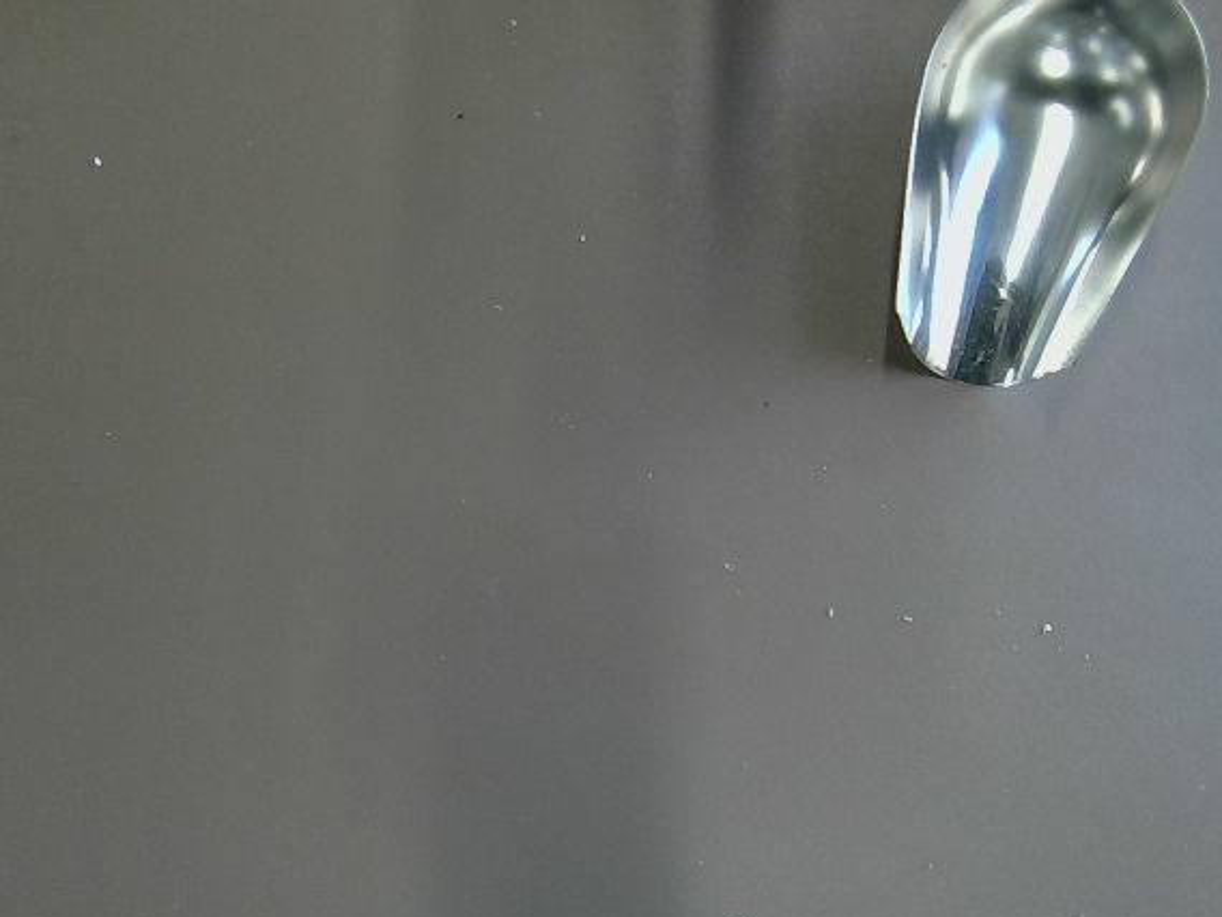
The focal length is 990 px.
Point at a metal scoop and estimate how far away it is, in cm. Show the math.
Location: (1048, 184)
Edges: (905, 172), (1160, 202)
Span in pixels = sqrt((1160 - 905)^2 + (202 - 172)^2) = 257 px
Physical span: about 9.2 cm
Depth = focal length * physical span / span in pixels = 990 * 9.2 / 257 = 35.4 cm
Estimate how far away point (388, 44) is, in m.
0.400
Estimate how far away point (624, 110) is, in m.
0.394
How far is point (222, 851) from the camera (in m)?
0.382
